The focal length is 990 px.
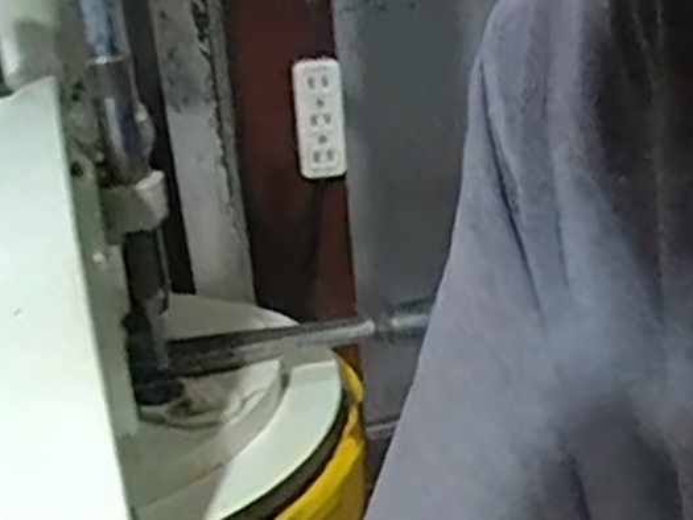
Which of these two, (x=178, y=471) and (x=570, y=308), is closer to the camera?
(x=570, y=308)

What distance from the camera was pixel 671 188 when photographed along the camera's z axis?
230mm

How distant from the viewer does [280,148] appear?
36.44 inches

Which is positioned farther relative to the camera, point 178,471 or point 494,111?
point 178,471

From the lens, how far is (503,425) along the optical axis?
270 millimetres

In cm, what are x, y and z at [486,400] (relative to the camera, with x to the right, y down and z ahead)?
(3.9, 4.0, 27.7)

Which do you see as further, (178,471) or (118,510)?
(178,471)

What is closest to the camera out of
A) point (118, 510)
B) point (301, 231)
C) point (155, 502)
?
point (118, 510)

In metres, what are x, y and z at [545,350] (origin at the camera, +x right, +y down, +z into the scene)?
(0.051, 0.023, 0.253)

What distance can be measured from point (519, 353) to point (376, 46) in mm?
1499

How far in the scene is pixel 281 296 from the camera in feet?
3.039

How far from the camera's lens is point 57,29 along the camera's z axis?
1.944 ft

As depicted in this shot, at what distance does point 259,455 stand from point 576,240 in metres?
0.421

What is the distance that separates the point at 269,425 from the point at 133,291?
0.407 ft

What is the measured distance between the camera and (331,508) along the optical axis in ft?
1.988

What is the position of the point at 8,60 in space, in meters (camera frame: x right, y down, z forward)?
(-0.175, -0.104, 0.519)

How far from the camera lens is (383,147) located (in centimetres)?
173.7

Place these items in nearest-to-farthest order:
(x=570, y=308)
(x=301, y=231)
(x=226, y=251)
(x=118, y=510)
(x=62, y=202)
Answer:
(x=570, y=308) < (x=118, y=510) < (x=62, y=202) < (x=301, y=231) < (x=226, y=251)

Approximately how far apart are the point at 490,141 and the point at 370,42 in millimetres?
1470

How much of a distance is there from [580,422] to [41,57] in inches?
16.61

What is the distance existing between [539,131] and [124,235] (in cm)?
36.5

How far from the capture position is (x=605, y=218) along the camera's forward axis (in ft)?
0.809

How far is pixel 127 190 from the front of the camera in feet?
1.832
